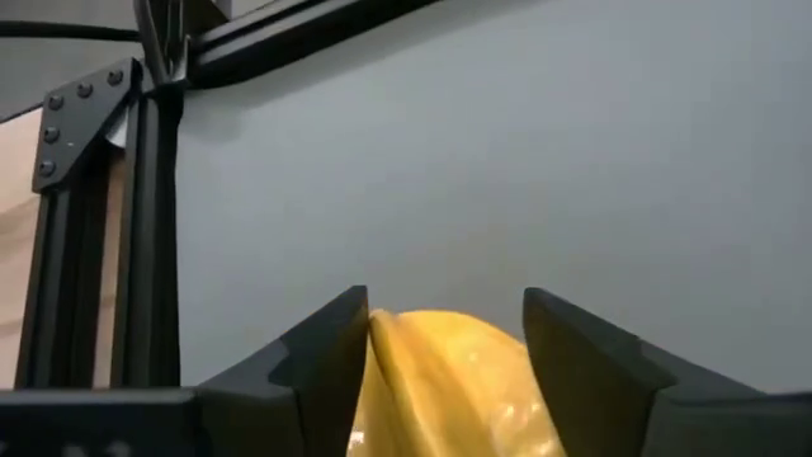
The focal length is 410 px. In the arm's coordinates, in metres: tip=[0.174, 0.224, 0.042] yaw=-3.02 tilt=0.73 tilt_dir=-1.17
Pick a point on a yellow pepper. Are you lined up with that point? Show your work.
Yellow pepper: pixel (443, 380)
Going straight down, the gripper lands at: (453, 310)
Offset right in the picture ≈ -0.001 m
Offset up in the picture ≈ -0.019 m
Picture right, in the arm's axes = (cos(yaw), sin(yaw)) = (cos(-3.02), sin(-3.02)) = (-0.993, -0.121)
Picture up, in the arm's axes = (-sin(yaw), cos(yaw)) = (0.121, -0.993)
Move = offset right · picture right + offset up · picture up = -0.001 · (-0.993, -0.121) + (-0.019) · (0.121, -0.993) = (-0.001, 0.019) m
New position = tip + move = (0.174, 0.224) + (-0.001, 0.019) = (0.173, 0.243) m
Distance to move = √((-0.001)² + 0.019²) = 0.019 m
Lined up (within 0.02 m)? 0.019 < 0.02, so yes
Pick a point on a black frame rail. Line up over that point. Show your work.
Black frame rail: pixel (151, 229)
Going straight down, the gripper lands at: (453, 310)
Offset right in the picture ≈ -0.138 m
Offset up in the picture ≈ 0.046 m
Picture right, in the arm's axes = (cos(yaw), sin(yaw)) = (cos(-3.02), sin(-3.02)) = (-0.993, -0.121)
Picture up, in the arm's axes = (-sin(yaw), cos(yaw)) = (0.121, -0.993)
Move = offset right · picture right + offset up · picture up = -0.138 · (-0.993, -0.121) + 0.046 · (0.121, -0.993) = (0.143, -0.029) m
New position = tip + move = (0.174, 0.224) + (0.143, -0.029) = (0.317, 0.195) m
Distance to move = √(0.143² + (-0.029)²) = 0.146 m
Lined up already (within 0.02 m)? 0.146 ≥ 0.02, so no
